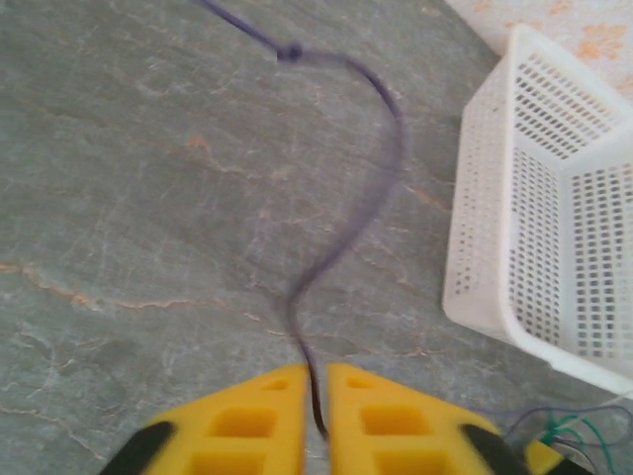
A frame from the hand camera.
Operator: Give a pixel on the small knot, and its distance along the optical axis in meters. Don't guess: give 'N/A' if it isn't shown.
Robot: 289,51, 0.392 metres
